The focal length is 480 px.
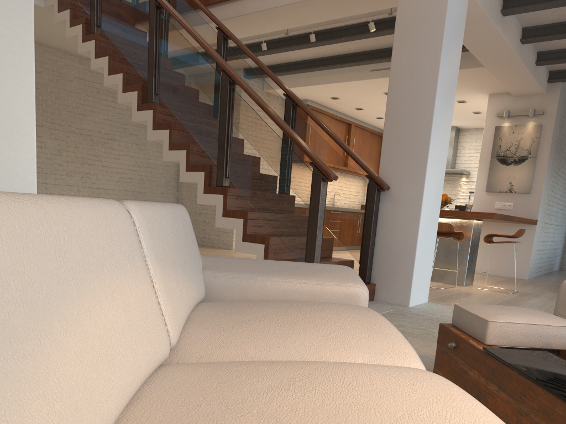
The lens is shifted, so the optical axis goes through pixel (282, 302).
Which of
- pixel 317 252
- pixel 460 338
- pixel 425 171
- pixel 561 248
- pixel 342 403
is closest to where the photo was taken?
pixel 342 403

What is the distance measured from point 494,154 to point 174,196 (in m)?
5.71

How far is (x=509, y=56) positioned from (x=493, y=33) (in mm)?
796

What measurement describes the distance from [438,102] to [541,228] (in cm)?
462

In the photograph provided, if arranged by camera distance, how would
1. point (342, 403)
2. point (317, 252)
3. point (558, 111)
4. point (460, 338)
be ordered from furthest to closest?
point (558, 111) → point (317, 252) → point (460, 338) → point (342, 403)

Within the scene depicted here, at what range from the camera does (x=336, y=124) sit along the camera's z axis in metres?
9.84

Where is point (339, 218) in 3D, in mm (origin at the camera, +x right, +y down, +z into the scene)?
(534, -789, 4586)

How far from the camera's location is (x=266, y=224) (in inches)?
167

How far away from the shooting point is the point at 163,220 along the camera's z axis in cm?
144

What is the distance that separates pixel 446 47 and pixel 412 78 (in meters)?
0.34

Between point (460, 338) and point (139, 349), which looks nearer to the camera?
point (139, 349)

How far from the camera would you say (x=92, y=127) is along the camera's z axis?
7.76 m

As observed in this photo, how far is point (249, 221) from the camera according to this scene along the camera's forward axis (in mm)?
4064

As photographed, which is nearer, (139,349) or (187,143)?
(139,349)

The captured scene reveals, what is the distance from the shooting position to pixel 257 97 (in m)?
3.88

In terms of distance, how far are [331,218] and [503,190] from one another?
4.29m

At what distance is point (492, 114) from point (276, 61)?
349 centimetres

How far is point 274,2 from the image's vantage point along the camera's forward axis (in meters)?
5.09

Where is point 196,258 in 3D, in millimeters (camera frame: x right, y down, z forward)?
(-336, -167, 1871)

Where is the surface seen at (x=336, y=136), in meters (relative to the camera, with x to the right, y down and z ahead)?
(0.50, -1.54, 4.50)

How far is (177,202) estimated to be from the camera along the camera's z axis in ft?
30.7

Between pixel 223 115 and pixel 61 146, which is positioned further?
pixel 61 146

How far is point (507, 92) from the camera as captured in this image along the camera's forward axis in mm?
7414
